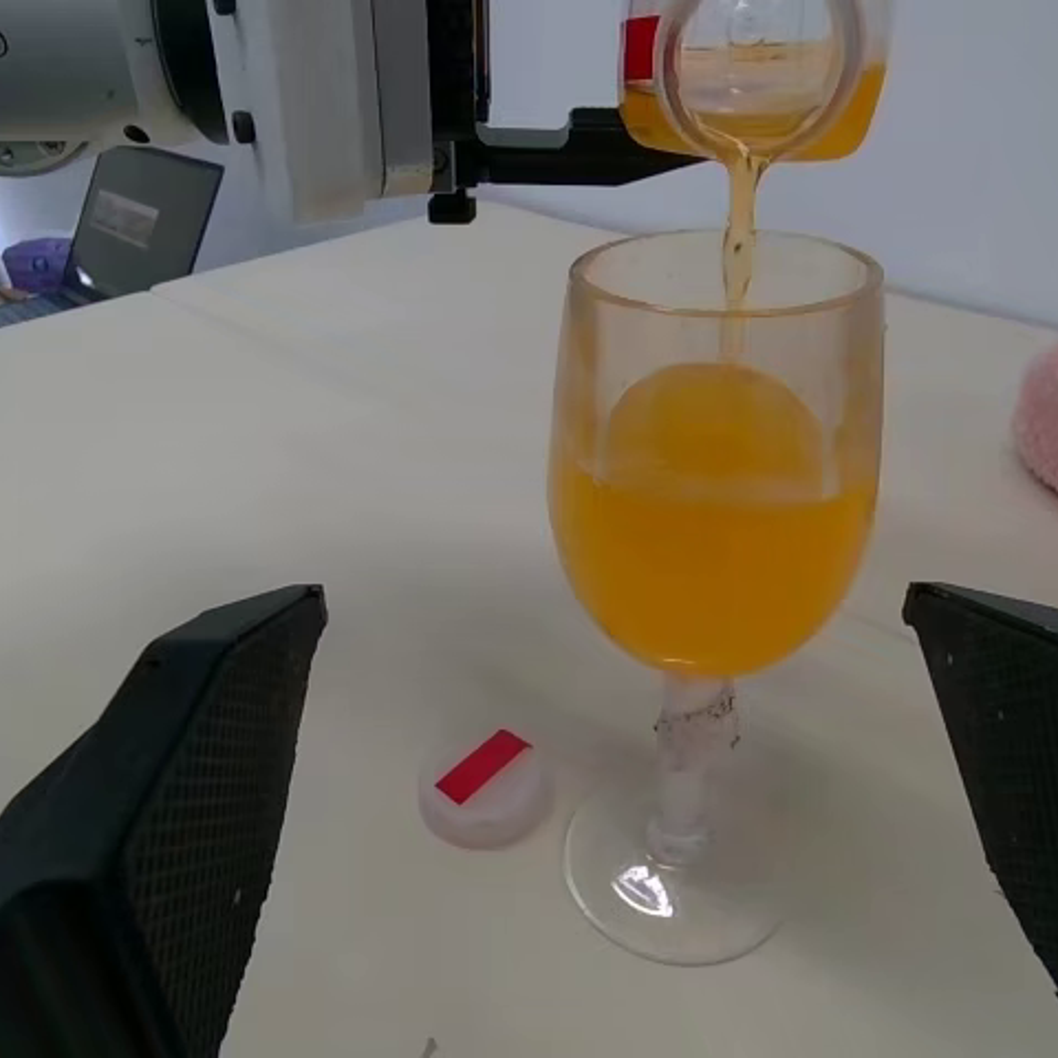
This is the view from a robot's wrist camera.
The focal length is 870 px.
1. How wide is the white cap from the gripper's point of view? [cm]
3.9 centimetres
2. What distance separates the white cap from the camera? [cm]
25.2 centimetres
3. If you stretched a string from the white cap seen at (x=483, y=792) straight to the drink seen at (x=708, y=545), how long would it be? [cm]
12.5 centimetres
